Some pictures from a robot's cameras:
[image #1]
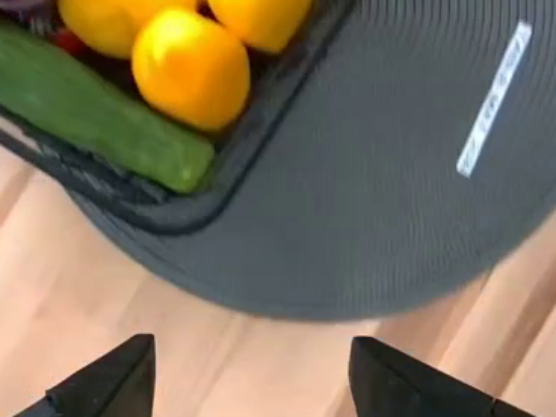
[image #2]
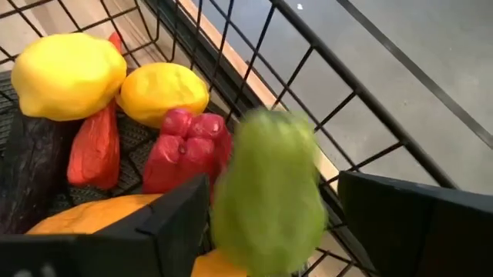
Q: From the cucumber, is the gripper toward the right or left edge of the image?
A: right
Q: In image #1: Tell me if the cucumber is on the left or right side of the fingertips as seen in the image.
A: left
